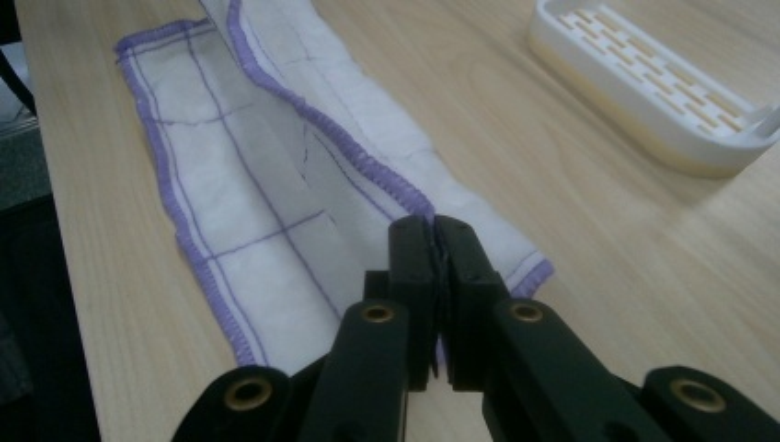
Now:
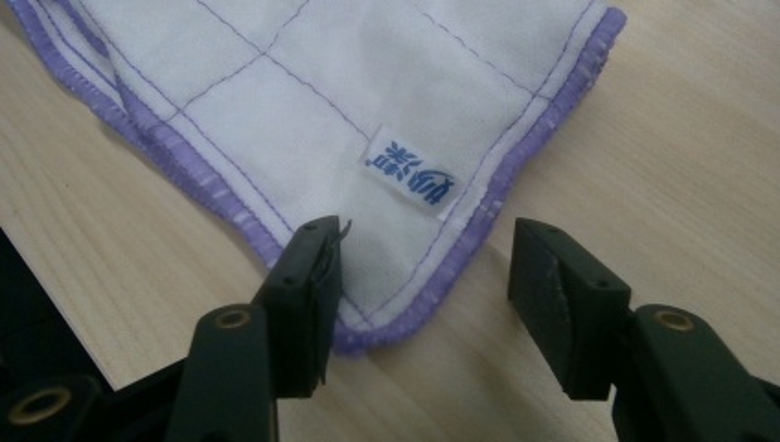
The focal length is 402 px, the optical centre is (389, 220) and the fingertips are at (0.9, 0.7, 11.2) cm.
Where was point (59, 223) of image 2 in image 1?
[113, 322]
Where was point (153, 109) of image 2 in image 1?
[199, 250]
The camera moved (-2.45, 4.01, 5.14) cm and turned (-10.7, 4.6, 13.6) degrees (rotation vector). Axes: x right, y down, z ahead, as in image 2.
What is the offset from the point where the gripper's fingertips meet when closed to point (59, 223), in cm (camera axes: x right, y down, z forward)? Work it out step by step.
Same point in image 1: (113, 322)
Lens distortion: small
Corrected for the turn = (113, 322) rotated by (10.7, -4.6, -13.6) degrees = (101, 315)
Parallax in y = 315 - 223 = 92 px
Pixels from centre = 315 - 220 = 95 px
Depth = (focal length * move down - pixels from centre * move ahead) / parallax = (402 * 4.01 - 95 * 5.14) / 92 = (1612.02 - 488.3) / 92 = 1123.72 / 92 = 12.2 cm
Right of the camera = (x - centre x) * depth / focal length = (59 - 389) * 12.2 / 402 = -10.0 cm
Down from the camera = (y - centre y) * depth / focal length = (223 - 220) * 12.2 / 402 = 0.1 cm
Offset = (right, down, depth) - fingertips = (-10.0, 0.1, 12.2) - (0.9, 0.7, 11.2) = (-10.9, -0.6, 1.0) cm
Is that point where the fingertips would close? no
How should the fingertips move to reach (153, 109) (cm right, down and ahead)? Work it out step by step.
Same point in image 1: (199, 250)
Lens distortion: small
Corrected for the turn = (199, 250) rotated by (10.7, -4.6, -13.6) degrees = (164, 225)
Parallax in y = 225 - 109 = 116 px
Pixels from centre = 225 - 220 = 5 px
Depth = (focal length * move down - pixels from centre * move ahead) / parallax = (402 * 4.01 - 5 * 5.14) / 116 = (1612.02 - 25.7) / 116 = 1586.32 / 116 = 13.7 cm
Right of the camera = (x - centre x) * depth / focal length = (153 - 389) * 13.7 / 402 = -8.0 cm
Down from the camera = (y - centre y) * depth / focal length = (109 - 220) * 13.7 / 402 = -3.8 cm
Offset = (right, down, depth) - fingertips = (-8.0, -3.8, 13.7) - (0.9, 0.7, 11.2) = (-8.9, -4.5, 2.5) cm
Is that point where the fingertips would close? no
